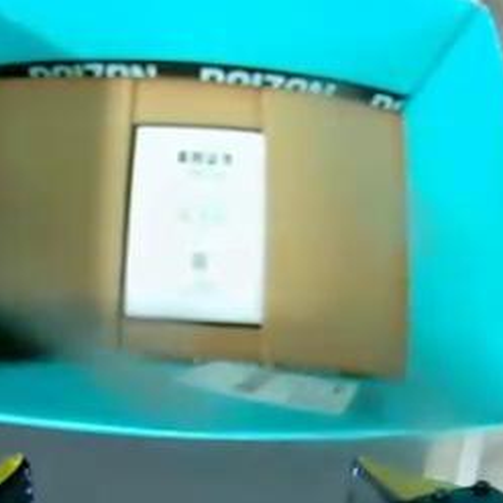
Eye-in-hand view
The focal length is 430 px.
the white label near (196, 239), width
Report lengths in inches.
It measures about 4.3 in.
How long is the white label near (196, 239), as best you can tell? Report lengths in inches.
My estimate is 6.4 in.
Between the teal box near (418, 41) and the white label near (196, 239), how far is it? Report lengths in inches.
~9.6 in
